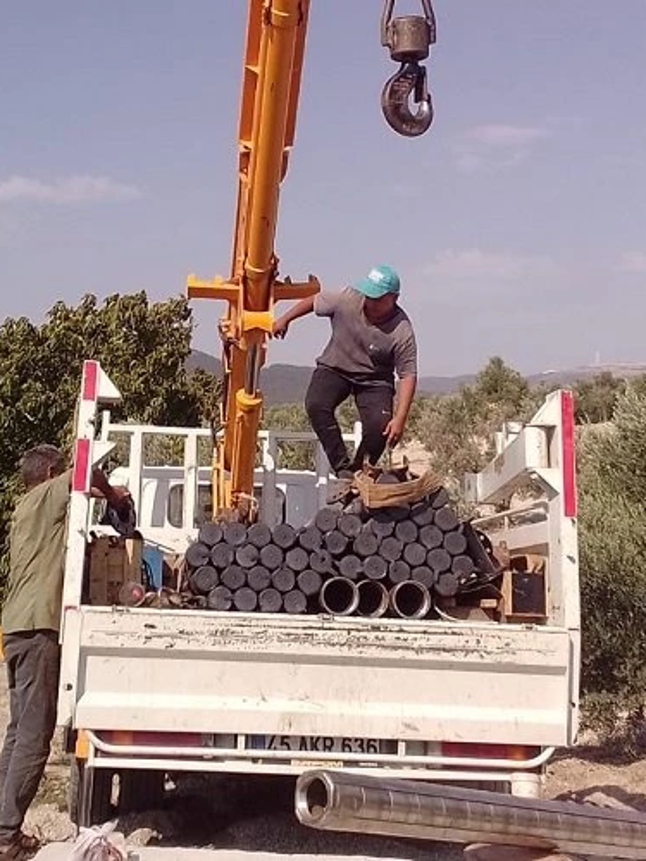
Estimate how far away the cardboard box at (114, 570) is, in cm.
614.8
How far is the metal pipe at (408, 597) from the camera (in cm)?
580.5
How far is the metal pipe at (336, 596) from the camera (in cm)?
580.9
